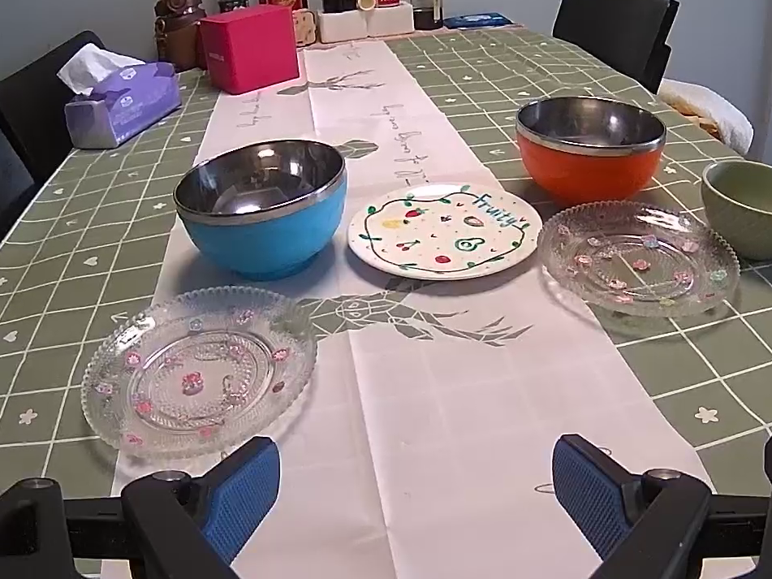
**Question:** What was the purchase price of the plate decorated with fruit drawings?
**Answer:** The price of the plate cannot be determined from the photo.

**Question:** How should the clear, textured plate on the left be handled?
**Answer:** Gently, supporting it by the rim

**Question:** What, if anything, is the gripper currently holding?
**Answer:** The gripper is not holding anything.

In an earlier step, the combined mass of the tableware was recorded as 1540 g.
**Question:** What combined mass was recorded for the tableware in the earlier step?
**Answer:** 1540 g

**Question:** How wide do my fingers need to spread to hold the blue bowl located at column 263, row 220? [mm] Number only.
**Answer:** 115

